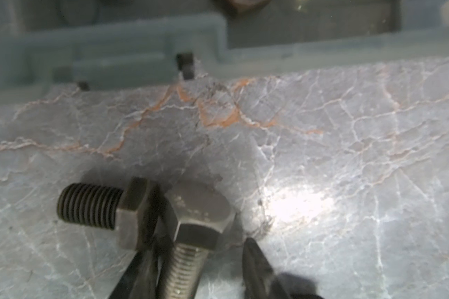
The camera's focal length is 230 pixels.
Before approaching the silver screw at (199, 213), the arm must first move 0.1 centimeters to the right and 2.7 centimeters up.
